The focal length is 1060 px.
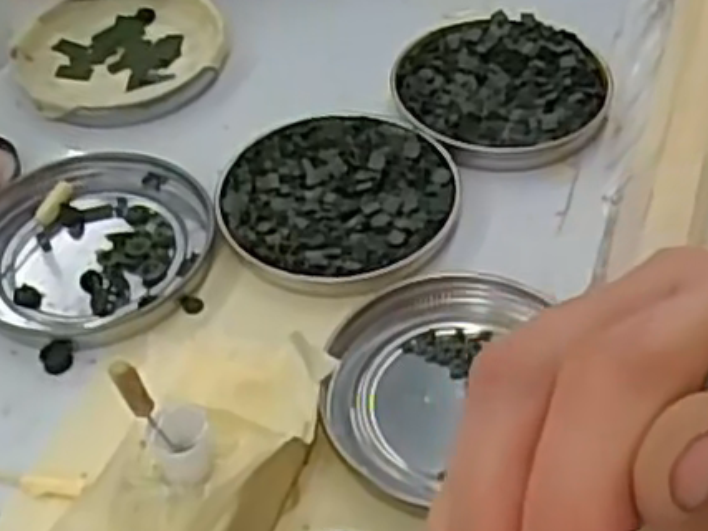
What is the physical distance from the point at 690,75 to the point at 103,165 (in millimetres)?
215

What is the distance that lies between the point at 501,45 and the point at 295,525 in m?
0.207

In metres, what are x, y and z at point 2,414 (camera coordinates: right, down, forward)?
(-0.101, 0.043, 0.310)

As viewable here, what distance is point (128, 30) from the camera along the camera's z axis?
43.5 centimetres

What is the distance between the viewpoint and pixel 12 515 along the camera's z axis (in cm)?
28.6

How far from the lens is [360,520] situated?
27.5 centimetres

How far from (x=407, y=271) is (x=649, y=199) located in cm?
8.9

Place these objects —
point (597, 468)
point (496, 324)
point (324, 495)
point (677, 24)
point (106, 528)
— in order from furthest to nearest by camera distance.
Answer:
point (677, 24) → point (496, 324) → point (324, 495) → point (106, 528) → point (597, 468)

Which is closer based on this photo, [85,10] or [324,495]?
[324,495]

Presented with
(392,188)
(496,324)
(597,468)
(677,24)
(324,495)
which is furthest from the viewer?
(677,24)

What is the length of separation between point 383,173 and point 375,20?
0.468ft

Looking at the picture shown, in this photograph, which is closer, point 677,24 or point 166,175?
point 166,175

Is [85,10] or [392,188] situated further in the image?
[85,10]

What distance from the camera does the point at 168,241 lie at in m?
0.348

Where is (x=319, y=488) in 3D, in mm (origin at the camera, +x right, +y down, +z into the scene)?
(-9, 59, 282)

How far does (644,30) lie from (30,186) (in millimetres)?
242

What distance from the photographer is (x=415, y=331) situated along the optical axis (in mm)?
317

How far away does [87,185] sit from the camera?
0.370 m

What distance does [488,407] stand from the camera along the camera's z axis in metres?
0.166

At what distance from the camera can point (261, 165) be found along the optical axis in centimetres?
36.5

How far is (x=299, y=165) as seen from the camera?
0.367 meters

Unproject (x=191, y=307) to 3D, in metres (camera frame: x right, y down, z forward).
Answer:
(-0.050, 0.013, 0.332)

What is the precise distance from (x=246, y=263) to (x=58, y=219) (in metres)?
0.071
